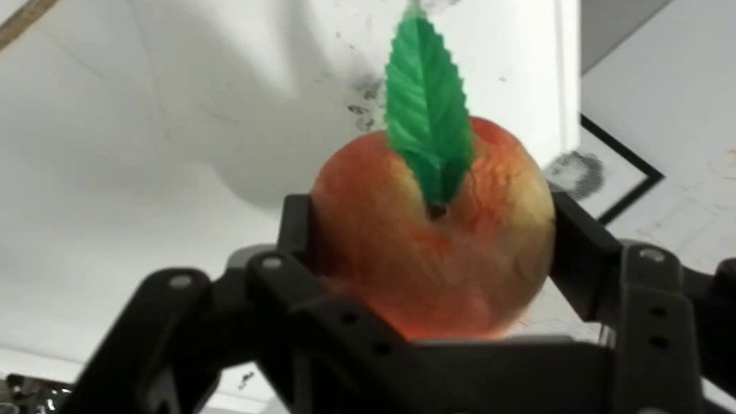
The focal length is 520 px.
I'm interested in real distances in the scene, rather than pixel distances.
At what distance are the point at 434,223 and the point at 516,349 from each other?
48 millimetres

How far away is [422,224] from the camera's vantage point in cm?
13.6

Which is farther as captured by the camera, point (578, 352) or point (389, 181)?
point (389, 181)

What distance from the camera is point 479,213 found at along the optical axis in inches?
5.40

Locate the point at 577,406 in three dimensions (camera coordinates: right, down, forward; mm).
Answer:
(32, 31, 81)

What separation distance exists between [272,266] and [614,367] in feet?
0.231

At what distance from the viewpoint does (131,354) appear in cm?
8.6

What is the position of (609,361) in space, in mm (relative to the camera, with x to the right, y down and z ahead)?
(41, 26, 89)

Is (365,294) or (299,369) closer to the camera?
(299,369)

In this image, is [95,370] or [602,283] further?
[602,283]

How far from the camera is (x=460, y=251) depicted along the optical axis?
5.32 inches

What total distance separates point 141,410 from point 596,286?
4.47 inches

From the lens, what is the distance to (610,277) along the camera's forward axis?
13.3 cm

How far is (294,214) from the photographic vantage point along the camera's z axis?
0.480ft

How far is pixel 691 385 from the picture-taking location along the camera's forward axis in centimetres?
7.6

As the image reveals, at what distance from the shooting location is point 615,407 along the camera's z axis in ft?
0.238

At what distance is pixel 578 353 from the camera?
0.094m

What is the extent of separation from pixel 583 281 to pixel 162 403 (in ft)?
0.369

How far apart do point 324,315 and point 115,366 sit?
0.117 ft

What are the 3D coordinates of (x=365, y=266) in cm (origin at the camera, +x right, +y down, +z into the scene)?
(-0.1, 1.6, 13.8)
